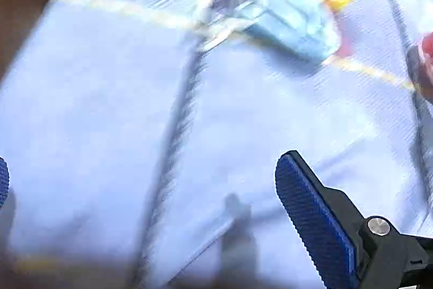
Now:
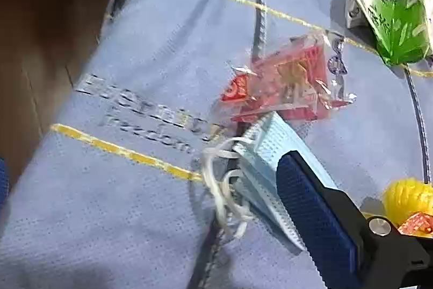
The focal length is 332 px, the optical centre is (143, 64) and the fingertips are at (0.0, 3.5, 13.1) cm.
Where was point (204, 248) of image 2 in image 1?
[186, 77]
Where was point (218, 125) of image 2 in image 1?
out of view
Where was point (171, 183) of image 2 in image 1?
[155, 27]
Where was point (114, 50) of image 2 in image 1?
out of view
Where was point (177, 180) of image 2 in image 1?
[160, 24]
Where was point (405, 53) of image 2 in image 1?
out of view
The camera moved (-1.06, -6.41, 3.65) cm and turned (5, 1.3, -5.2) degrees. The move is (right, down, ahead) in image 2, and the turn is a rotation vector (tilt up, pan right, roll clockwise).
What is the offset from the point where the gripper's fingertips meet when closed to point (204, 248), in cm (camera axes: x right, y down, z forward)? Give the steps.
In image 1: (186, 77)
Lens distortion: too large to triangulate
Depth by eye ≈ 13.9 cm
Right of the camera ≈ 2.9 cm
Down from the camera ≈ 8.8 cm
From the fingertips = (right, down, depth) - fingertips = (2.9, 8.8, 13.9) - (0.0, 3.5, 13.1) = (2.9, 5.3, 0.8) cm
Would closing now pinch that exact spot? no
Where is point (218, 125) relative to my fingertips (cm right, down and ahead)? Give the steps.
In image 1: out of view, so can't triangulate
Depth by eye ≈ 18.5 cm
Right of the camera ≈ 4.3 cm
Down from the camera ≈ 3.5 cm
From the fingertips = (right, down, depth) - fingertips = (4.3, 3.5, 18.5) - (0.0, 3.5, 13.1) = (4.3, 0.0, 5.4) cm
Would closing now pinch that exact spot? no
